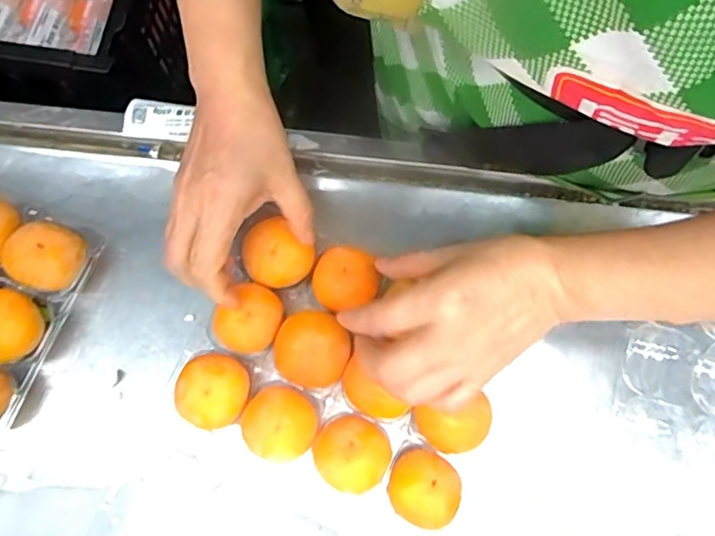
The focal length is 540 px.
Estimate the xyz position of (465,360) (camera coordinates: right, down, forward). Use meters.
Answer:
(0.059, 0.050, 0.293)

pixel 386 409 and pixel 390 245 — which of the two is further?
pixel 390 245

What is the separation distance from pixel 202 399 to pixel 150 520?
3.82 inches

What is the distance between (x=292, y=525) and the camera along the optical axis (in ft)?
1.24

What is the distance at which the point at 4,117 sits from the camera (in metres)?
0.42

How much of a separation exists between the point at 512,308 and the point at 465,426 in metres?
0.10

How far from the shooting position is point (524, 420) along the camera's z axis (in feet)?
1.31

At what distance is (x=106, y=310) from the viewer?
0.42m

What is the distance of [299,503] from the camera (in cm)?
38.1

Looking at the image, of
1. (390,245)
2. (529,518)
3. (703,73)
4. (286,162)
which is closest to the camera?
(703,73)

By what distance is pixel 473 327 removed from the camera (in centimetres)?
28.8

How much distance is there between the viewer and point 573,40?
0.650ft

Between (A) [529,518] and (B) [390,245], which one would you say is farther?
(B) [390,245]

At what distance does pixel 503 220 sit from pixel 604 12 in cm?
27.9

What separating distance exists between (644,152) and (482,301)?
0.12 meters

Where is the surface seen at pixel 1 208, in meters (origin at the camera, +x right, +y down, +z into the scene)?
(-0.255, -0.043, 0.392)

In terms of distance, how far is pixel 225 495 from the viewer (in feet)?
1.26

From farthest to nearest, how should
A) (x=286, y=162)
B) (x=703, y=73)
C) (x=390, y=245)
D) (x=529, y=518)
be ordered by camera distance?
(x=390, y=245) → (x=529, y=518) → (x=286, y=162) → (x=703, y=73)

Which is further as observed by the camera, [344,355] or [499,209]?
[499,209]

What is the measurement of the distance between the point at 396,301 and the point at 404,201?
15.8 cm

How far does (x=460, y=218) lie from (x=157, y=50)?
0.38 meters

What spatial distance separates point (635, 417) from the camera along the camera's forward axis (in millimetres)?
392

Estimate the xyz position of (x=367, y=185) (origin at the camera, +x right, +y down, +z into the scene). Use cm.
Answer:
(0.9, -6.8, 44.2)
